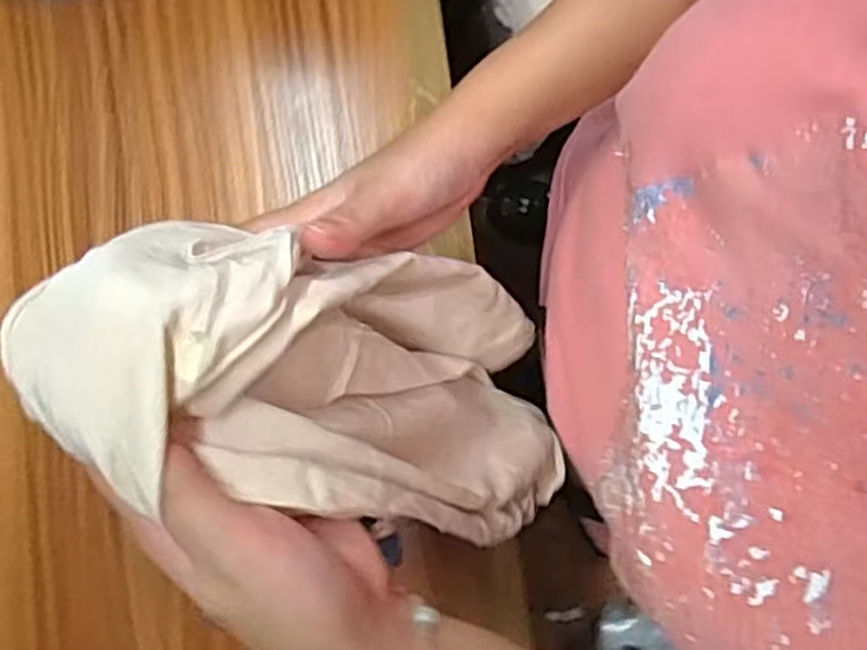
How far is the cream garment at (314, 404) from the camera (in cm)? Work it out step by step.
Opposite edges: (4, 376), (546, 419)
Real size ≈ 24.5 cm
Size in the image = √((546 - 4)² + (419 - 376)²) = 544 px
Focal length ≈ 800 px
Distance = focal length × real size / size in the image = 800 × 24.5 / 544 = 36.0 cm
